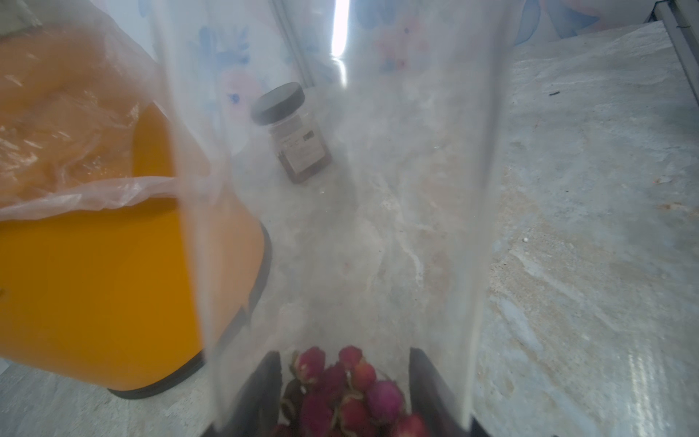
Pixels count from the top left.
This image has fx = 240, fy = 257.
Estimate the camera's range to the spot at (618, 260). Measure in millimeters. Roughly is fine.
Around 183 millimeters
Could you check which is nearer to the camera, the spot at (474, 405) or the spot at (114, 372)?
The spot at (474, 405)
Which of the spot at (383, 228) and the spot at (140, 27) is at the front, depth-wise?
The spot at (383, 228)
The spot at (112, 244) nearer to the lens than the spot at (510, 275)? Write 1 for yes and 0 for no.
1
